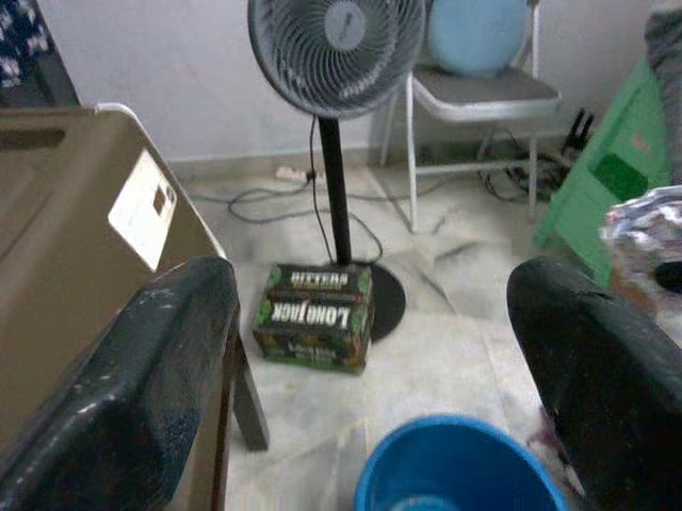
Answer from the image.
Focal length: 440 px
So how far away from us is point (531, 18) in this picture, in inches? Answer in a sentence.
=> The camera is separated from point (531, 18) by 49.2 inches.
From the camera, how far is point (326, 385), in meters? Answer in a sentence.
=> The distance from the camera to point (326, 385) is 0.937 meters.
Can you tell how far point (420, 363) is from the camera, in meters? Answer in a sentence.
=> Relative to the camera, point (420, 363) sits at a depth of 0.977 meters.
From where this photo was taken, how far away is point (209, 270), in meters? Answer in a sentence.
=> The distance from the camera to point (209, 270) is 0.086 meters.
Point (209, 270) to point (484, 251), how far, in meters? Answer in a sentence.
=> Point (484, 251) lies at a distance from point (209, 270) of about 1.226 meters.
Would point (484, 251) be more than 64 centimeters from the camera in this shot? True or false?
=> True.
